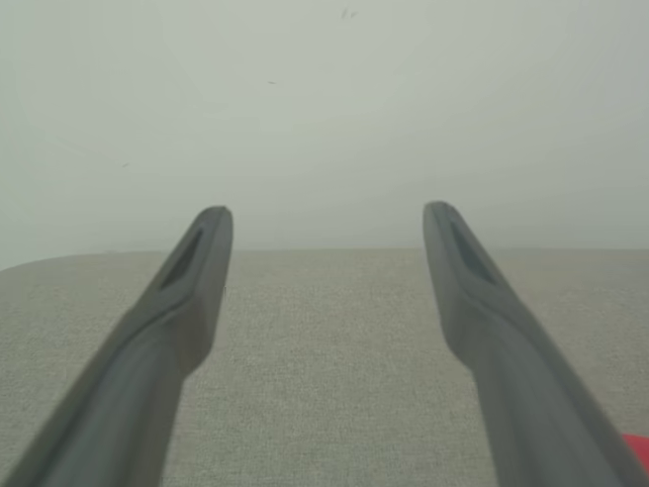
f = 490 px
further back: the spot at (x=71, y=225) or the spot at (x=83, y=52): The spot at (x=71, y=225)
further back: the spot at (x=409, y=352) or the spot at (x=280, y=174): The spot at (x=280, y=174)
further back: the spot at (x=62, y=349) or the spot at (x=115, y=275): The spot at (x=115, y=275)
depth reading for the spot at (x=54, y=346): 399 millimetres
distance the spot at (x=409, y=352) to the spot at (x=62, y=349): 266 millimetres
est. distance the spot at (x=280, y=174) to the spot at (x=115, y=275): 274 millimetres
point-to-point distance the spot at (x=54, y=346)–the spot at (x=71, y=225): 401 millimetres
